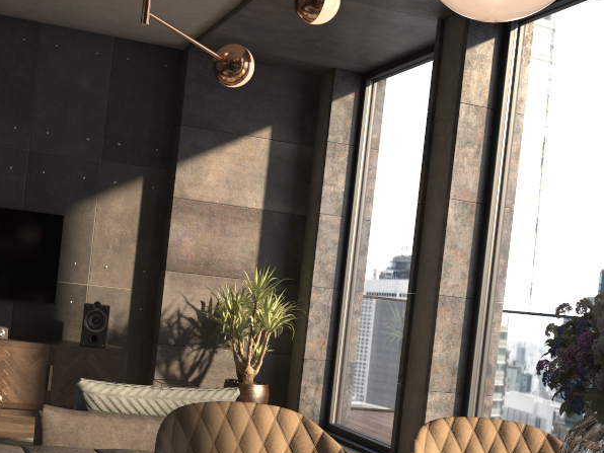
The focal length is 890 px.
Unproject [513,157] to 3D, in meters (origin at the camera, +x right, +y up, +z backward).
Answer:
(1.28, 0.41, -5.67)

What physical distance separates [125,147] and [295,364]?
231 cm

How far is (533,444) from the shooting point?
2303 mm

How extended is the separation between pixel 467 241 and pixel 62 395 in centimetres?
317

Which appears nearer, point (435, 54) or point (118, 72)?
point (435, 54)

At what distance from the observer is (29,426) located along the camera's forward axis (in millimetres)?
6030

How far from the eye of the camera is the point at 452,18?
603 cm

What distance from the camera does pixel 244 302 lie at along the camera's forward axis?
7054 millimetres

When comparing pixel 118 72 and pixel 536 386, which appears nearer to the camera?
pixel 536 386

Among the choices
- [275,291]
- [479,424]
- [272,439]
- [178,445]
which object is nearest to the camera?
[178,445]

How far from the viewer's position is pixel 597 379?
52.6 inches

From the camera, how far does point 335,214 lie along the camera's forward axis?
7502 mm

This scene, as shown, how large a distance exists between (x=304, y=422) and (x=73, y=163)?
216 inches

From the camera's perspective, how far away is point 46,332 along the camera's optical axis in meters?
7.02

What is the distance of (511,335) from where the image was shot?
17.8 ft

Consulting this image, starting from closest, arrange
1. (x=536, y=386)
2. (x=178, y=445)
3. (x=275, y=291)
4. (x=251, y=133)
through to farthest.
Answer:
1. (x=178, y=445)
2. (x=536, y=386)
3. (x=275, y=291)
4. (x=251, y=133)

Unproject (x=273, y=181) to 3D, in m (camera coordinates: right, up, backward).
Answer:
(-0.25, 0.37, -7.65)

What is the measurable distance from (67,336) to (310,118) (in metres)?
2.77

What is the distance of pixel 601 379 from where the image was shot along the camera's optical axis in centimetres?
133

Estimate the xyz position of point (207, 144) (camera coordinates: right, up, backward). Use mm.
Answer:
(-785, 674, -7424)

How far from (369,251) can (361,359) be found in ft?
2.81

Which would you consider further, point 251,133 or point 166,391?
point 251,133

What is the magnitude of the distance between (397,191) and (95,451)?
4.69 metres
